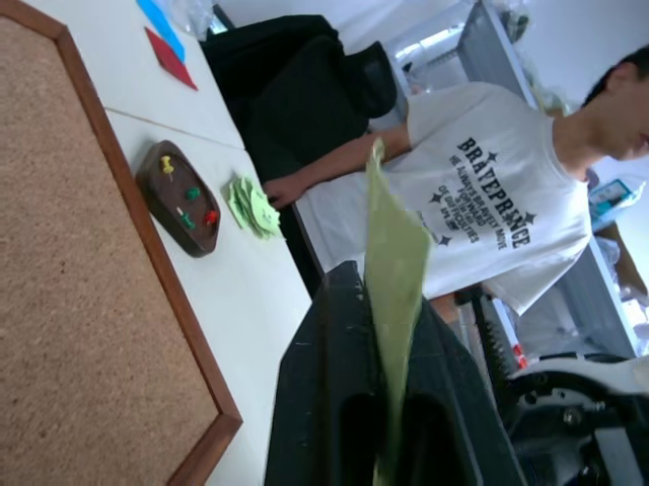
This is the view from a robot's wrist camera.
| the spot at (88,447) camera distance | 17 cm |
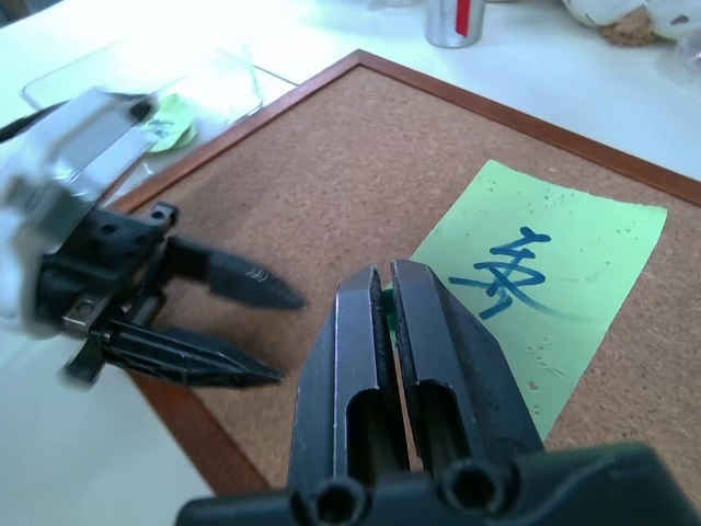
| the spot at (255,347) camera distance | 21 cm |
